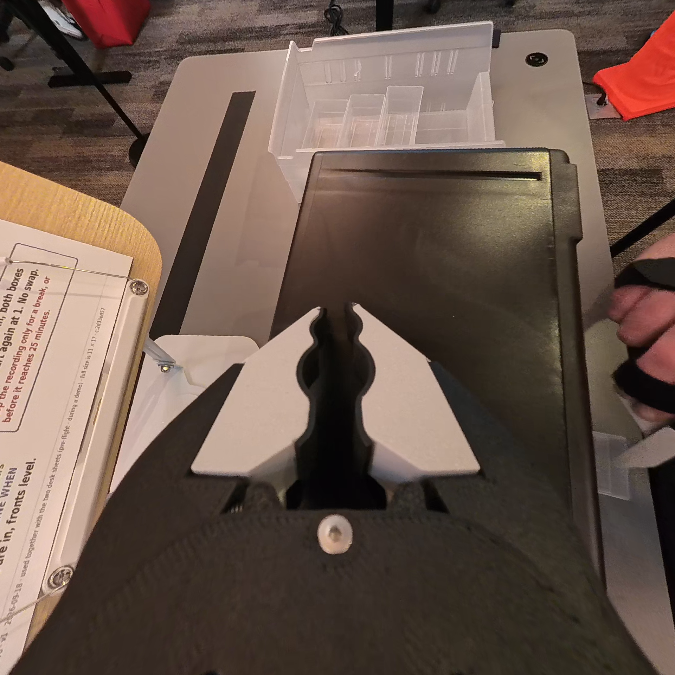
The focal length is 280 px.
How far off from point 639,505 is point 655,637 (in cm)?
10.8

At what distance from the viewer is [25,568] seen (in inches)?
6.61

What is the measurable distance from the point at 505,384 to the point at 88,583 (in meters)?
0.150

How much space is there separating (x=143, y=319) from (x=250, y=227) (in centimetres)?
26.9

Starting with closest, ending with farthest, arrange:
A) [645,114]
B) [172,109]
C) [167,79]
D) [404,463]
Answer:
[404,463] < [172,109] < [645,114] < [167,79]

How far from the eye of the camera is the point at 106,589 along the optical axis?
4.6cm

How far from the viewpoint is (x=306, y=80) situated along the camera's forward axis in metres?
0.451

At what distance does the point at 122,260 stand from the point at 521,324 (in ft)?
0.955

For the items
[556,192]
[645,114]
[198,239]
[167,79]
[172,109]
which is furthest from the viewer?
[167,79]

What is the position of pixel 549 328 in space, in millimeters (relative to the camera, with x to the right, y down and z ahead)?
(104, -4, 139)

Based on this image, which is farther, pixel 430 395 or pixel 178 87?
pixel 178 87

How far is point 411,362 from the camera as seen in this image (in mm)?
95

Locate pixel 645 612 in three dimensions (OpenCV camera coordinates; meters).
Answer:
(0.285, 0.254, 0.262)

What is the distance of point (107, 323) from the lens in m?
0.217

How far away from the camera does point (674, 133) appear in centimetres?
118.8

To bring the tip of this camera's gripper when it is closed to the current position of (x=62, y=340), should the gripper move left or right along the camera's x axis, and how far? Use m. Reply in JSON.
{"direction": "left", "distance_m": 0.195}

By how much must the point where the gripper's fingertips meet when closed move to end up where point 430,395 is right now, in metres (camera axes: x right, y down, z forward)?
(0.027, 0.032, -0.070)

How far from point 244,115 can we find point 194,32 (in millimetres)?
2136

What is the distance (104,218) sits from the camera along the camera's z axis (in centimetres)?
23.7

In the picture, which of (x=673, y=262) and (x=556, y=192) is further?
(x=673, y=262)

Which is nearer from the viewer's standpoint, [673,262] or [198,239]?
[673,262]

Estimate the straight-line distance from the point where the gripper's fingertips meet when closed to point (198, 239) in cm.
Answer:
40.3

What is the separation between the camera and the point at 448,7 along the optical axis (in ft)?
5.269

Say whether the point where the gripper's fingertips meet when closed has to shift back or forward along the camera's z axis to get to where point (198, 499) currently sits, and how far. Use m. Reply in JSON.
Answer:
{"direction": "back", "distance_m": 0.094}

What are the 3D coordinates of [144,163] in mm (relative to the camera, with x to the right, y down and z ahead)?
(-356, -321, 522)

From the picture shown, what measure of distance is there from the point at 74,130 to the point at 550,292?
2544 mm

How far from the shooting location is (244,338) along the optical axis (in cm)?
39.0
